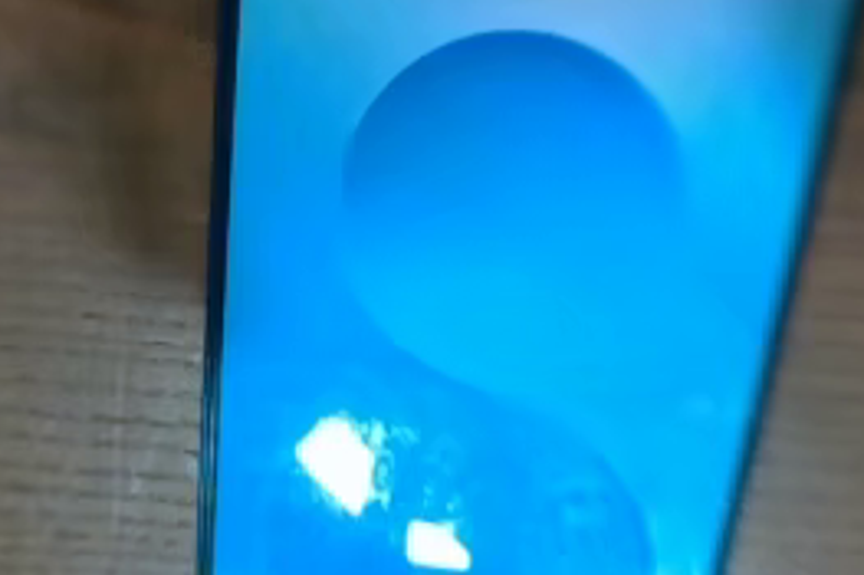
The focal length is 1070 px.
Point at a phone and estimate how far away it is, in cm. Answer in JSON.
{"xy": [546, 1], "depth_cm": 12.3}
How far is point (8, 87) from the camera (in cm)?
13.4
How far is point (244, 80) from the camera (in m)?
0.126
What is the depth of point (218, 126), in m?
0.130
